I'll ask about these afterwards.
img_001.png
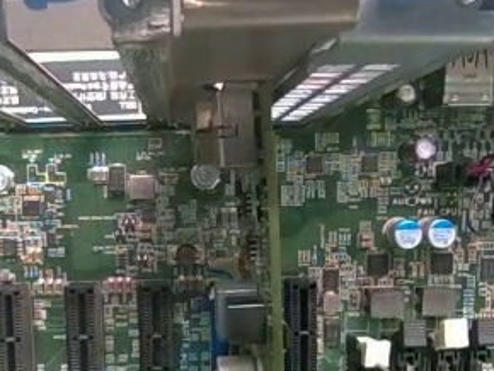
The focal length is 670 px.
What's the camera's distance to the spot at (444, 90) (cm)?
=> 18.4
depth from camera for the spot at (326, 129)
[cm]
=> 19.6
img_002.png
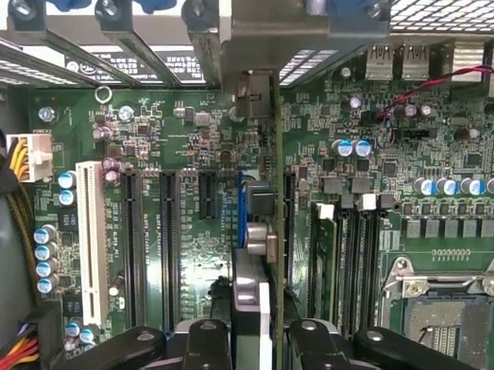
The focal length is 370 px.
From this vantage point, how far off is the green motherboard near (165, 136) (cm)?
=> 19.4
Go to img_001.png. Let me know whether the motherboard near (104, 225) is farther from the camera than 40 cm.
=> Nope
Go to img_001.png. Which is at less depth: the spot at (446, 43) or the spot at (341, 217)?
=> spot at (446, 43)
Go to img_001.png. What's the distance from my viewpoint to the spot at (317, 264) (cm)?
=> 19.5
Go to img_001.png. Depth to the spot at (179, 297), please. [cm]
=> 19.1
